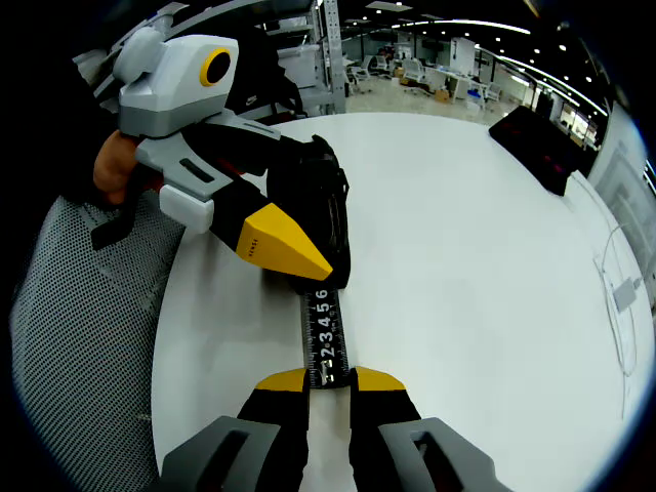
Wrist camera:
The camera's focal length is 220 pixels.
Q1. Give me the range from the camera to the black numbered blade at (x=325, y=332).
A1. 12.1 cm

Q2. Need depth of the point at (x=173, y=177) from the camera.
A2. 8.4 cm

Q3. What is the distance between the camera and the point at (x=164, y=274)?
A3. 19.8 cm

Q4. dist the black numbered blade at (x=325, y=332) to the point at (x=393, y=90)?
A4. 417.3 cm

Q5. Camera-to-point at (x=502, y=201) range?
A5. 20.9 cm

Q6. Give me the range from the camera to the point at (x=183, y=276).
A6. 18.8 cm

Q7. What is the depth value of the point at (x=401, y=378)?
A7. 12.1 cm

